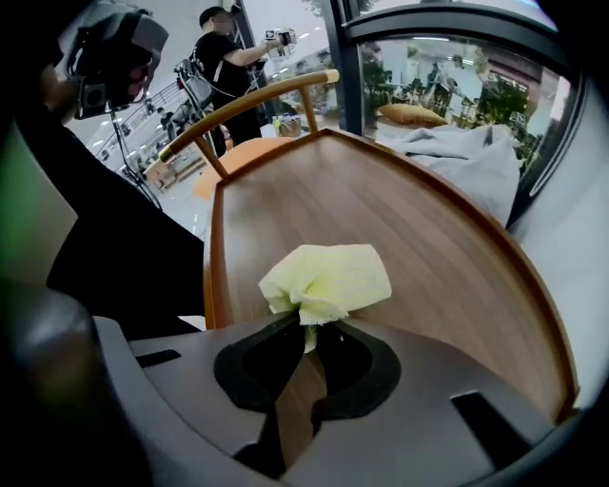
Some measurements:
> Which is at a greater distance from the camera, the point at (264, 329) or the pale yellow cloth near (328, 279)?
the pale yellow cloth near (328, 279)
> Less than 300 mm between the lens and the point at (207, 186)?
no
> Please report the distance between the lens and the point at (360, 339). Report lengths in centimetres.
~6.5 cm
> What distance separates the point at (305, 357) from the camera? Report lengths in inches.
~3.8 in
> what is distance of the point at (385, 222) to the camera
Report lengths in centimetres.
~13.9 cm
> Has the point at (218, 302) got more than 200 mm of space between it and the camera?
no
